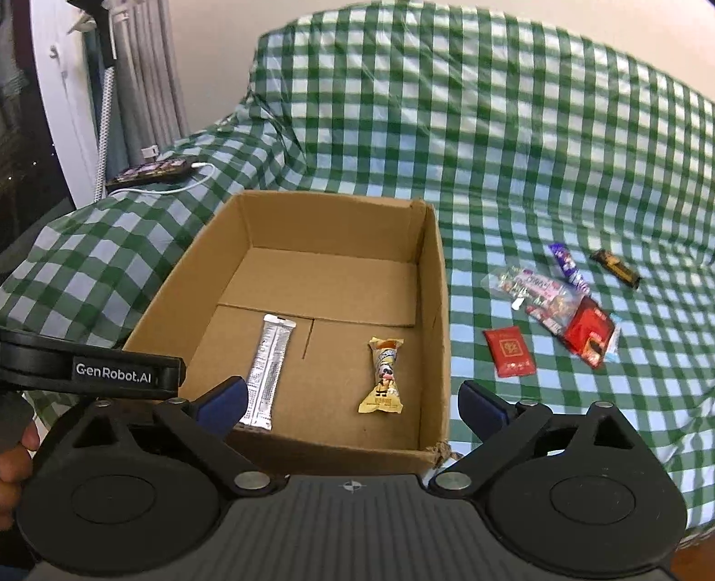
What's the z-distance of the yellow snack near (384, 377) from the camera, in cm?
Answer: 31.0 cm
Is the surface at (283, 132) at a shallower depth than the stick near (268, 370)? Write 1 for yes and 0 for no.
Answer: 0
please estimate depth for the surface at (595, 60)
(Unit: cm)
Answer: 45.6 cm
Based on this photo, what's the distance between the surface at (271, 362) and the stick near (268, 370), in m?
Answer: 0.011 m
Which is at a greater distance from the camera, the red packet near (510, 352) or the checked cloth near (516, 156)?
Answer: the checked cloth
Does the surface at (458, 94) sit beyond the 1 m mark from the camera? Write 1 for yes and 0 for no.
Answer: 0
